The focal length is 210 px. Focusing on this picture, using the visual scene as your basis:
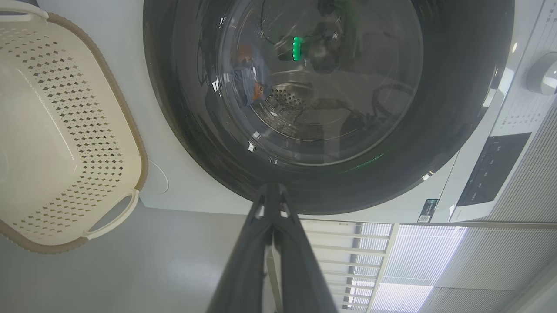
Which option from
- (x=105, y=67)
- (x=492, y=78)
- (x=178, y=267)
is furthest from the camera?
(x=178, y=267)

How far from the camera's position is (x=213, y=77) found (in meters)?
0.316

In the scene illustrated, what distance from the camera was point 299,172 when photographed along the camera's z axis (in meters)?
0.377

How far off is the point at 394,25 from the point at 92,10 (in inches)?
16.90

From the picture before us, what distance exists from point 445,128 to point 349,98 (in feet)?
0.444

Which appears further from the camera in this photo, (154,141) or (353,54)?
(154,141)

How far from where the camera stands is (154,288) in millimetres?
564

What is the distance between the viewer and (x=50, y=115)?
1.149 feet

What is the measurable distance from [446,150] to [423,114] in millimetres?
61

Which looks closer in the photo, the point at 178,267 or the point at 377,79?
the point at 377,79

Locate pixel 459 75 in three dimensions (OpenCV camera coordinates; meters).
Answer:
(0.219, -0.093, 0.250)

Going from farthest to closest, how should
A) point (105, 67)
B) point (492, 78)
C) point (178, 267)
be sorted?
point (178, 267) > point (105, 67) > point (492, 78)

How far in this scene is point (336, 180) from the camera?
367 millimetres

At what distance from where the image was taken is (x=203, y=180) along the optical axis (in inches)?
17.42

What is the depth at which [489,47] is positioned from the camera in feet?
0.729

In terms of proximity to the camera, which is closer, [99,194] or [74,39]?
[74,39]

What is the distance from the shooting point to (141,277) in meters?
0.525

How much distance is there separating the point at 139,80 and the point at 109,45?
2.56 inches

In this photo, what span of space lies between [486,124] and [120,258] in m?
0.748

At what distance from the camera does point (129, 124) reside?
1.226 feet

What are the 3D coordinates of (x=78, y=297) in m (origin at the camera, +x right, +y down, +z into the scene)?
(-0.375, 0.275, 0.373)

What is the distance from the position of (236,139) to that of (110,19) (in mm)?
258

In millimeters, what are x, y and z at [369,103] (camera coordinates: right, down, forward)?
(137, -72, 319)
